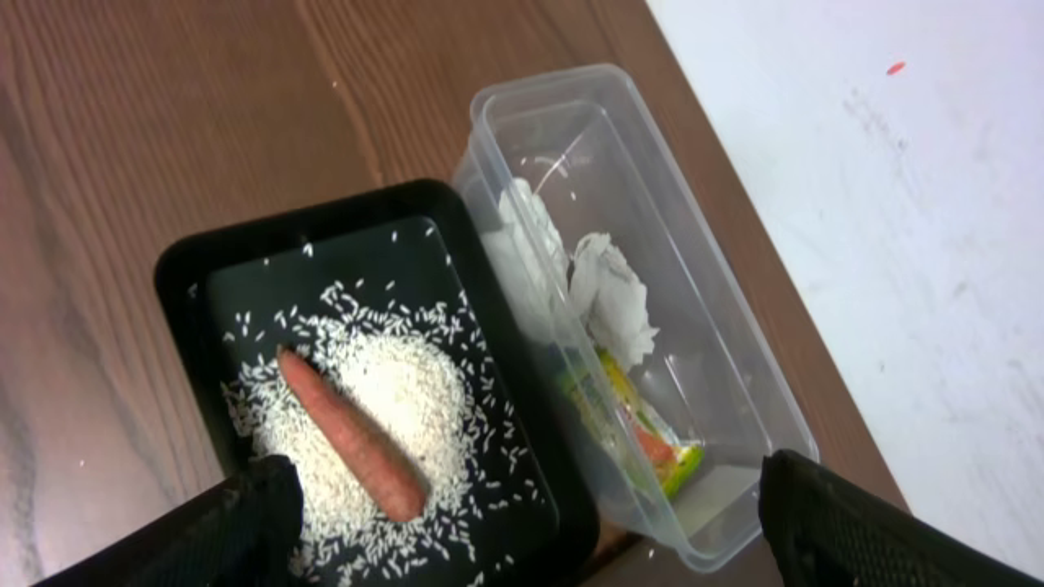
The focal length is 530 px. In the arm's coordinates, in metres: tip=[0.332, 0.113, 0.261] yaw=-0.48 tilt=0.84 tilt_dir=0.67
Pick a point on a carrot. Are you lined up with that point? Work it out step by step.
Carrot: at (379, 465)
Spot straight below the gripper: (346, 460)
Error right in the picture ≈ 0.018 m
Error up in the picture ≈ -0.003 m
Picture right, in the arm's axes = (cos(yaw), sin(yaw)) = (cos(-0.48), sin(-0.48)) = (0.887, -0.462)
Picture up, in the arm's axes = (-sin(yaw), cos(yaw)) = (0.462, 0.887)
Move = error right × picture right + error up × picture up = 0.018 × (0.887, -0.462) + (-0.003) × (0.462, 0.887) = (0.015, -0.011) m
New position = tip + move = (0.332, 0.113) + (0.015, -0.011) = (0.347, 0.102) m
Length of the move = √(0.015² + (-0.011)²) = 0.019 m
Lined up (within 0.02 m)? 0.019 < 0.02, so yes
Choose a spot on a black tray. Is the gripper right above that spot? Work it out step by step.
Black tray: at (234, 269)
Spot straight below the gripper: (346, 460)
Error right in the picture ≈ -0.077 m
Error up in the picture ≈ 0.113 m
Picture right, in the arm's axes = (cos(yaw), sin(yaw)) = (cos(-0.48), sin(-0.48)) = (0.887, -0.462)
Picture up, in the arm's axes = (-sin(yaw), cos(yaw)) = (0.462, 0.887)
Move = error right × picture right + error up × picture up = -0.077 × (0.887, -0.462) + 0.113 × (0.462, 0.887) = (-0.016, 0.136) m
New position = tip + move = (0.332, 0.113) + (-0.016, 0.136) = (0.316, 0.249) m
Length of the move = √((-0.016)² + 0.136²) = 0.137 m
Lined up (within 0.02 m)? 0.137 ≥ 0.02, so no
